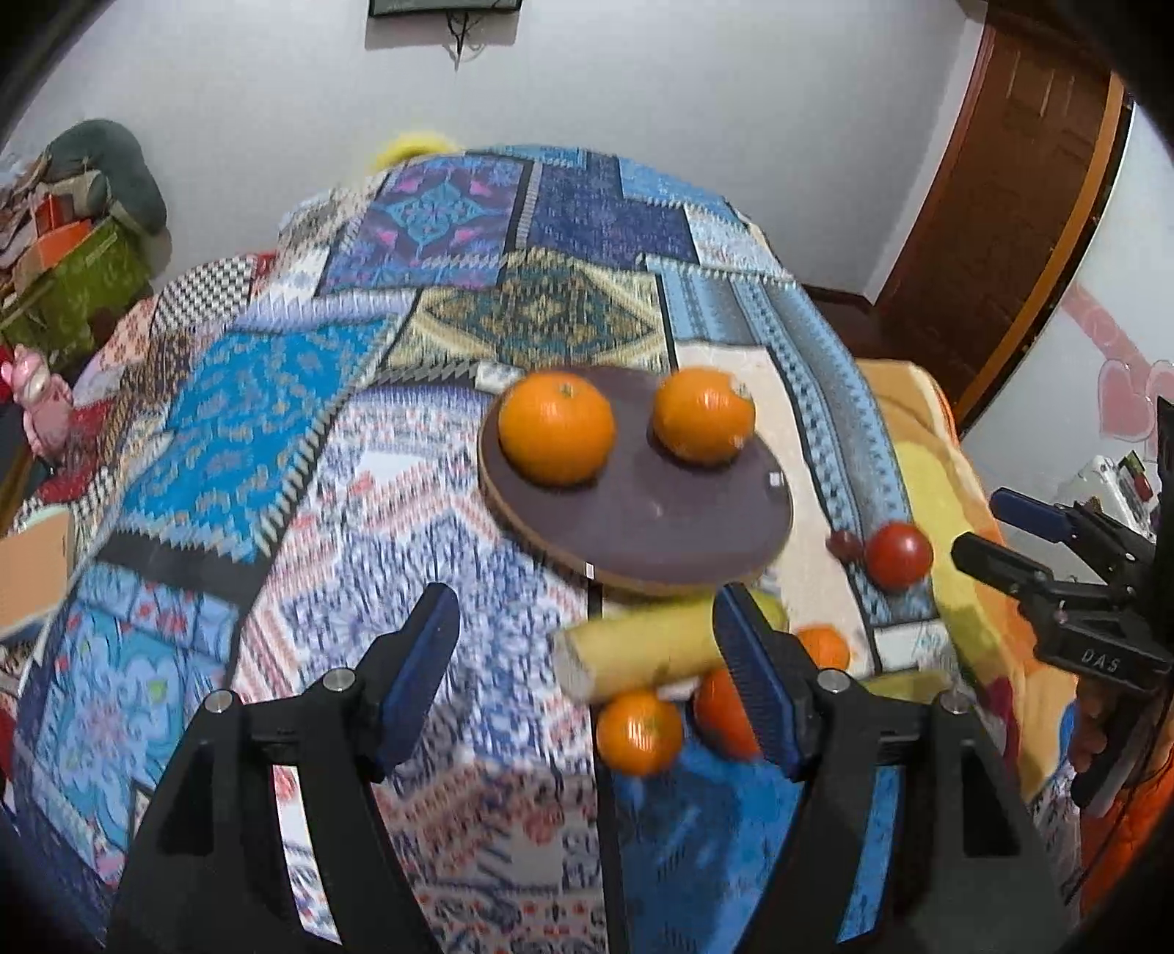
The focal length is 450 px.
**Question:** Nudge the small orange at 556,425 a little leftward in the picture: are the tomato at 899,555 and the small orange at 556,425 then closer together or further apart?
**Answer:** Further apart

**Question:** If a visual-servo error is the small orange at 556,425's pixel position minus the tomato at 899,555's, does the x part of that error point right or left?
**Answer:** Left

